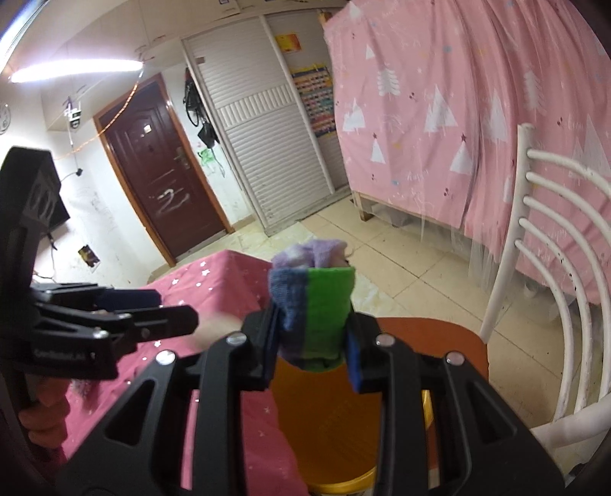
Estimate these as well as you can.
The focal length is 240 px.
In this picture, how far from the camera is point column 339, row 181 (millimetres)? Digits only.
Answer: 2277
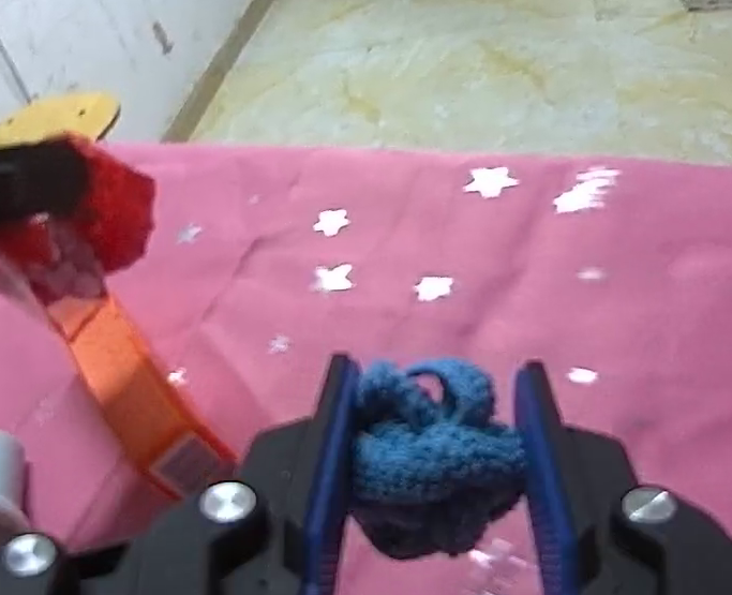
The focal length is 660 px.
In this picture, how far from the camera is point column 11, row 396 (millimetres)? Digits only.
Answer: 237
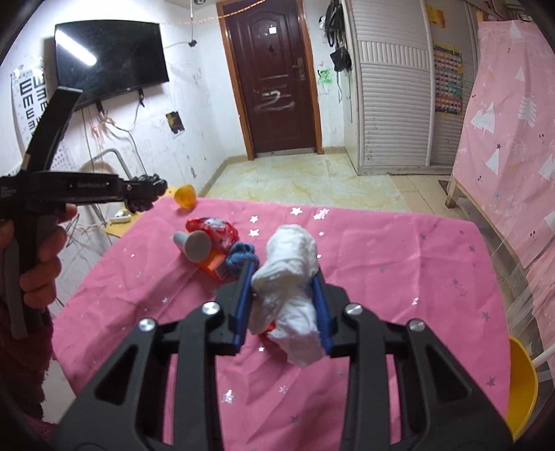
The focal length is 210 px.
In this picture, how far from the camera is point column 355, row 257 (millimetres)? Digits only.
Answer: 222
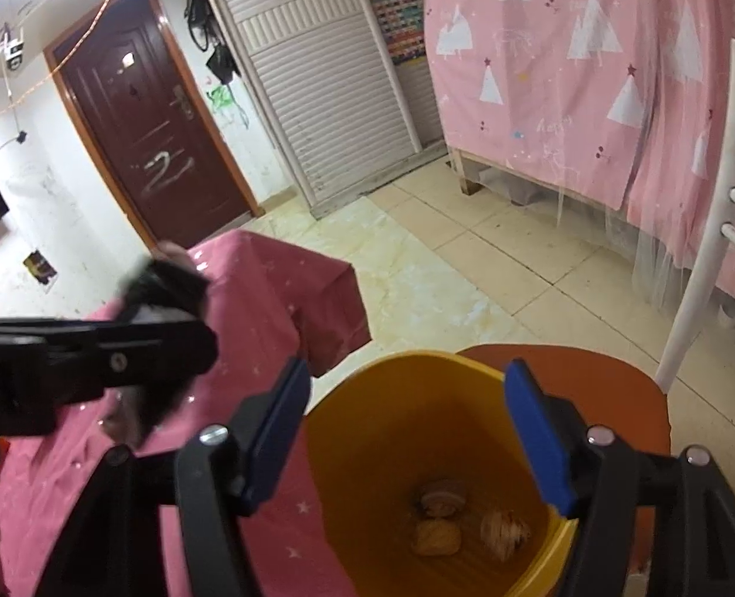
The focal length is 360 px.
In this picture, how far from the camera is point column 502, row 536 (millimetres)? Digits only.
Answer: 301
